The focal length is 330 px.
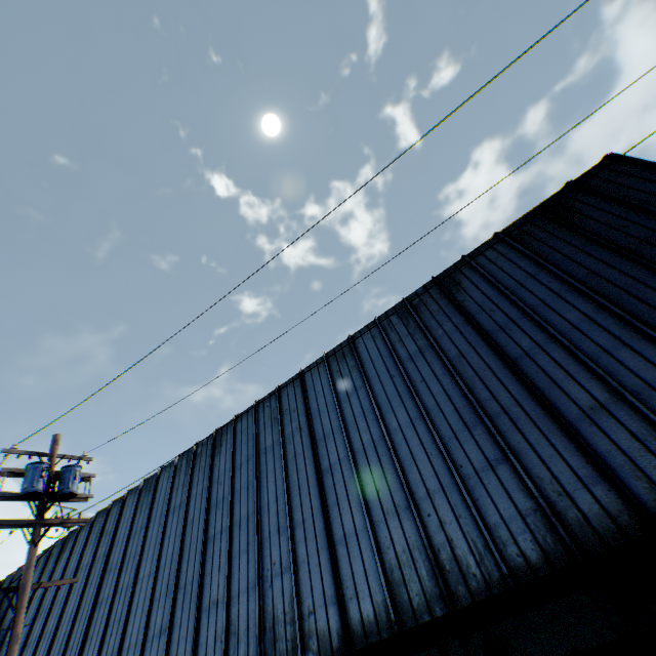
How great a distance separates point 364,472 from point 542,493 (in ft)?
16.0

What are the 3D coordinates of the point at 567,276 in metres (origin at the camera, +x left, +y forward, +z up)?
(-7.35, 10.08, 1.59)

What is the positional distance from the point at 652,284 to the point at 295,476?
40.0ft

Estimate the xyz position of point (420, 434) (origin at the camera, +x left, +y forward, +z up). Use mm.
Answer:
(-2844, 10055, -3252)

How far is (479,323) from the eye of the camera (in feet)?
36.2

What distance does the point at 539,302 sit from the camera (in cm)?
1013

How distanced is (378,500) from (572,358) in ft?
21.8

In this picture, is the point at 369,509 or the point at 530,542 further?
the point at 369,509

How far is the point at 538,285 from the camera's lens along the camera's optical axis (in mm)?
10492

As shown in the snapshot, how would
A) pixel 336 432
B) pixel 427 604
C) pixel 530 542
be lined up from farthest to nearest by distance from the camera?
pixel 336 432 → pixel 427 604 → pixel 530 542

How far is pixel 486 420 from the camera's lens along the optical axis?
9.00 metres

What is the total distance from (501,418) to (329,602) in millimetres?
6837

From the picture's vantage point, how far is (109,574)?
50.8ft

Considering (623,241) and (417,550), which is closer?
(417,550)

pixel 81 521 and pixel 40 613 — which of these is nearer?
pixel 81 521

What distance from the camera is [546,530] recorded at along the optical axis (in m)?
7.08

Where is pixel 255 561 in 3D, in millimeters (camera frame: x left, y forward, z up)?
(2403, 10906, -7754)

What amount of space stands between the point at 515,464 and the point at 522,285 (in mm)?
5838

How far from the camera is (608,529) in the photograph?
6.54 m

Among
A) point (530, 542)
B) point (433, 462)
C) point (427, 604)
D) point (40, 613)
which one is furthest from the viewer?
point (40, 613)

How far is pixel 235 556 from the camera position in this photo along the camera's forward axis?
1168cm

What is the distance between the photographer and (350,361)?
13781 mm

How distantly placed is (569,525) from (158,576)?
49.0 ft
